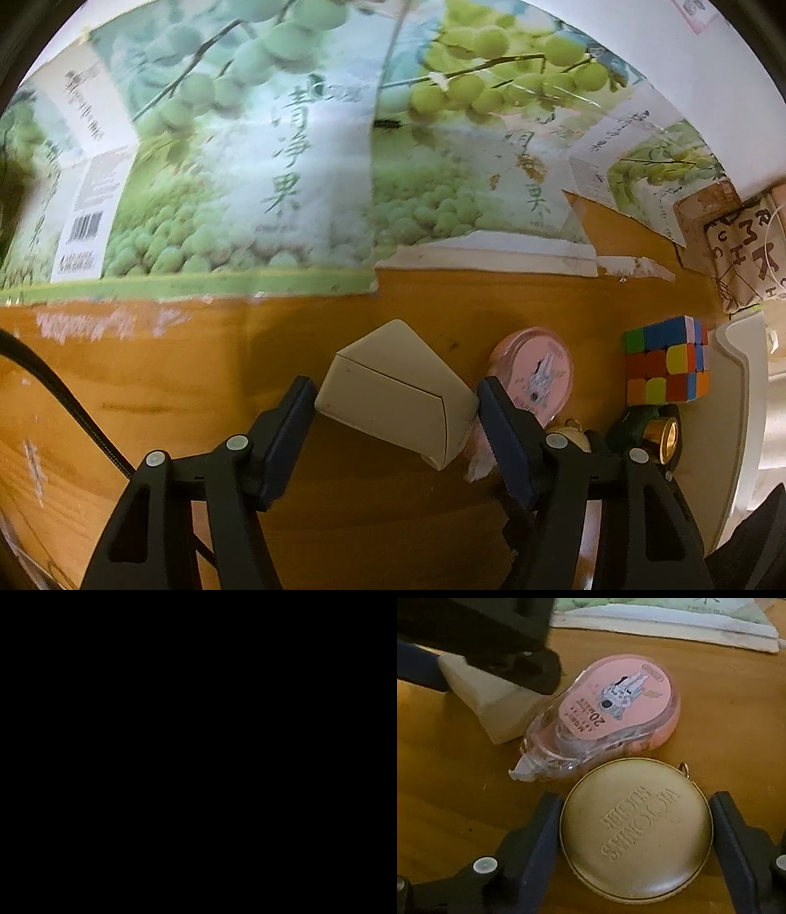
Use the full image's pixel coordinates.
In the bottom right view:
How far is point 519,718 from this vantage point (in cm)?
14.3

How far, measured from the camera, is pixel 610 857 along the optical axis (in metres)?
0.102

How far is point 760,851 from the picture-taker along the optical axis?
0.078 meters

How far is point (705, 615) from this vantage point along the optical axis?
7.09 inches

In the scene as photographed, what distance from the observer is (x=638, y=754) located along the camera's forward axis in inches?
5.50

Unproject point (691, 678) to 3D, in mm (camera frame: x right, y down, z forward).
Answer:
(51, -39, 160)

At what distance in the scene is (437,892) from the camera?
0.237 ft

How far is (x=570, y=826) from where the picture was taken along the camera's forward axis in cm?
10.9

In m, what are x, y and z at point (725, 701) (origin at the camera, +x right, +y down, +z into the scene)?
(0.065, -0.026, 0.150)

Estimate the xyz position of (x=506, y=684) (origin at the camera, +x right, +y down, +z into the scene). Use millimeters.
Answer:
(-38, -30, 140)

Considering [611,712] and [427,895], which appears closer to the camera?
[427,895]

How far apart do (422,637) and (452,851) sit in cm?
9.3

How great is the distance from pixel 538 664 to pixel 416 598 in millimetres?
69

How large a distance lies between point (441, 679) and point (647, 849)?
5.41 inches

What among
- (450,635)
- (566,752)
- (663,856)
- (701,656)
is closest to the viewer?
(450,635)

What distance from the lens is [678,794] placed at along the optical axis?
10.9 cm

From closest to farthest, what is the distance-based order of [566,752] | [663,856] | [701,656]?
[663,856]
[566,752]
[701,656]

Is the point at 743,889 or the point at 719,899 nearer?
the point at 743,889

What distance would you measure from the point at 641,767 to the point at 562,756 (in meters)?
0.032

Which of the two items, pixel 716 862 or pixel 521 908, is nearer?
pixel 521 908

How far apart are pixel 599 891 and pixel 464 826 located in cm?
6.7

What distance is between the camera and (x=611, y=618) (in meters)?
0.187
